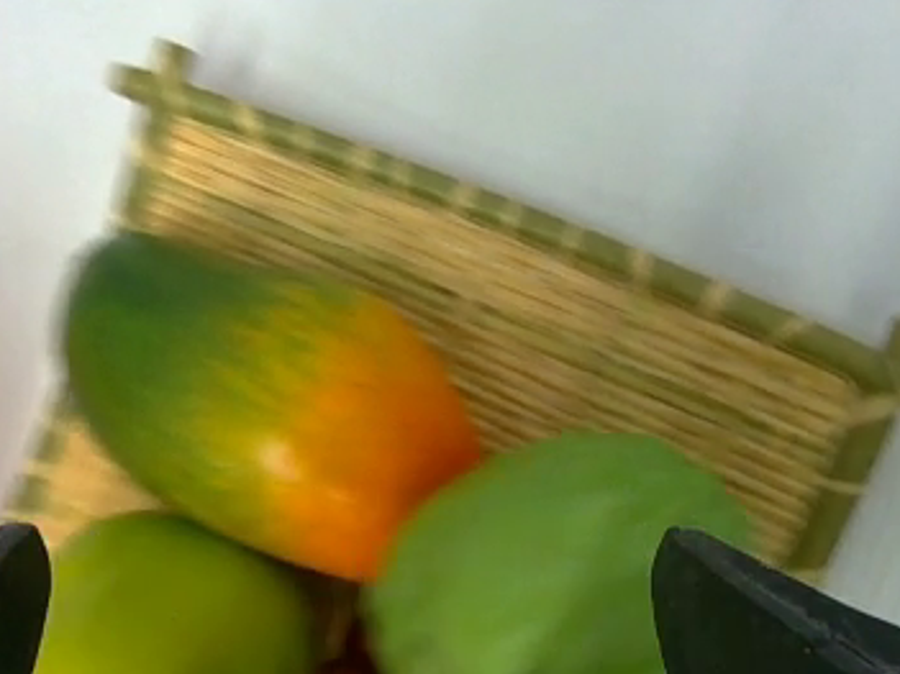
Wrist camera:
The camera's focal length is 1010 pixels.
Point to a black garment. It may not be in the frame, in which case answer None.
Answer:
None
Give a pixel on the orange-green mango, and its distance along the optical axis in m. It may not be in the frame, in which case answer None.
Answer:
x=267, y=401, 0.220 m
